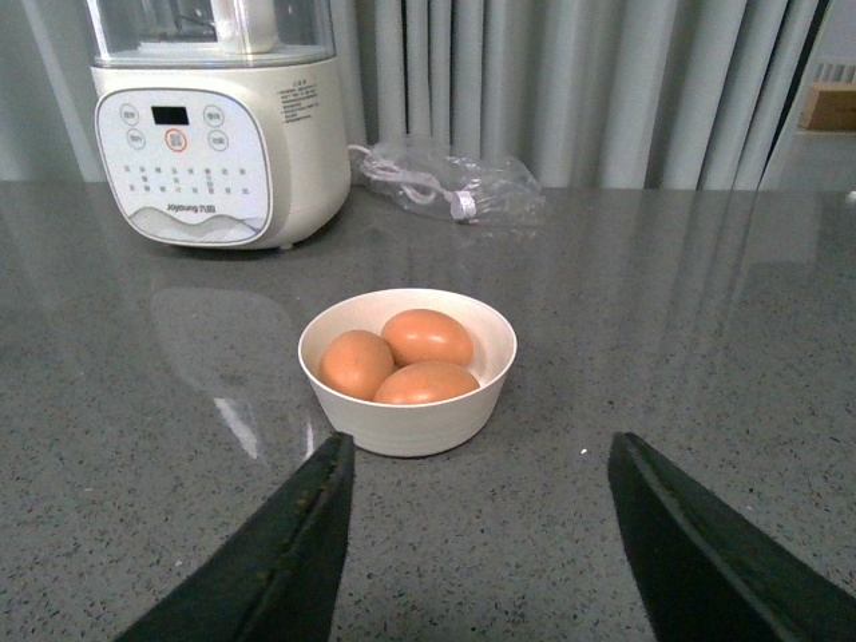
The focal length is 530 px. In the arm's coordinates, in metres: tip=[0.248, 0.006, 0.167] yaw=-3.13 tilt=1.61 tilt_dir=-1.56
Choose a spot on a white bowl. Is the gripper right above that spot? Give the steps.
White bowl: pixel (415, 425)
Where the gripper would land: below the picture
Offset right in the picture ≈ -0.018 m
Offset up in the picture ≈ 0.123 m
Picture right, in the arm's axes = (cos(yaw), sin(yaw)) = (cos(-3.13), sin(-3.13)) = (-1.000, -0.012)
Picture up, in the arm's axes = (-sin(yaw), cos(yaw)) = (0.012, -1.000)
Move = offset right * picture right + offset up * picture up = -0.018 * (-1.000, -0.012) + 0.123 * (0.012, -1.000) = (0.019, -0.123) m
Goal = tip + move = (0.248, 0.006) + (0.019, -0.123) = (0.267, -0.117) m
Distance to move = sqrt(0.019^2 + (-0.123)^2) = 0.124 m
Lined up (within 0.02 m)? 0.124 >= 0.02, so no
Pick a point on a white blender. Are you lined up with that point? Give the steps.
White blender: pixel (216, 149)
Where the gripper would land: below the picture
Offset right in the picture ≈ -0.185 m
Offset up in the picture ≈ 0.373 m
Picture right, in the arm's axes = (cos(yaw), sin(yaw)) = (cos(-3.13), sin(-3.13)) = (-1.000, -0.012)
Picture up, in the arm's axes = (-sin(yaw), cos(yaw)) = (0.012, -1.000)
Move = offset right * picture right + offset up * picture up = -0.185 * (-1.000, -0.012) + 0.373 * (0.012, -1.000) = (0.189, -0.371) m
Goal = tip + move = (0.248, 0.006) + (0.189, -0.371) = (0.437, -0.365) m
Distance to move = sqrt(0.189^2 + (-0.371)^2) = 0.416 m
Lined up (within 0.02 m)? 0.416 >= 0.02, so no
